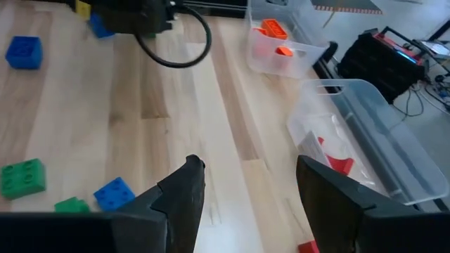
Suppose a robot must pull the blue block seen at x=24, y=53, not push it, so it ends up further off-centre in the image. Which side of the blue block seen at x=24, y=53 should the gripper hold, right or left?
left
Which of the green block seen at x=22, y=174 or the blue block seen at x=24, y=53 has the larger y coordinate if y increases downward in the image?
the green block
